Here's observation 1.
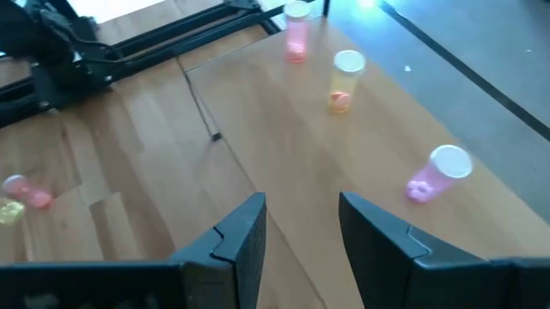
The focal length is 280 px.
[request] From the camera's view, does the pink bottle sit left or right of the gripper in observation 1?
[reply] Right.
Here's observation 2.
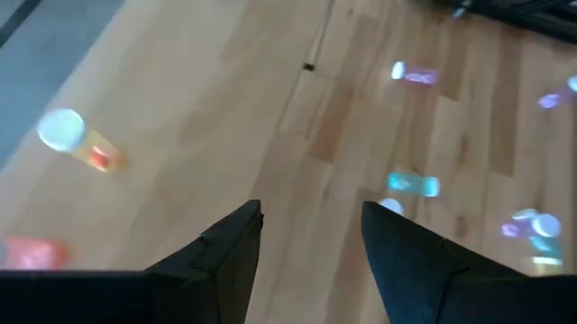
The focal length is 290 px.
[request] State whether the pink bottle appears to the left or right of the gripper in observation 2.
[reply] Right.
